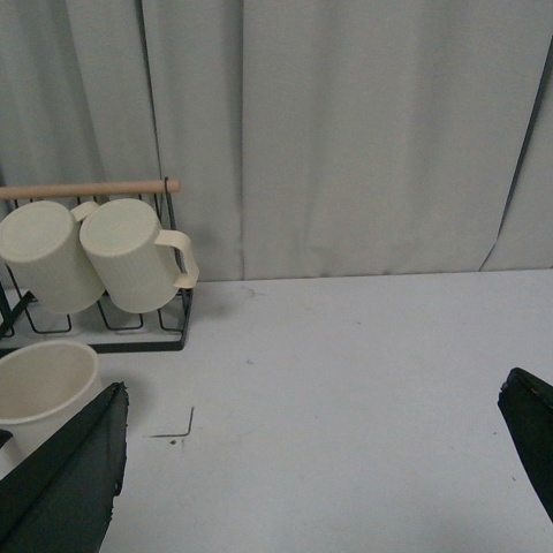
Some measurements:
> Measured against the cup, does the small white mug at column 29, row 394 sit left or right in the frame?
left
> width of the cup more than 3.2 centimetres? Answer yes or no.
yes
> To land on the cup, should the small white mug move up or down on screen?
up
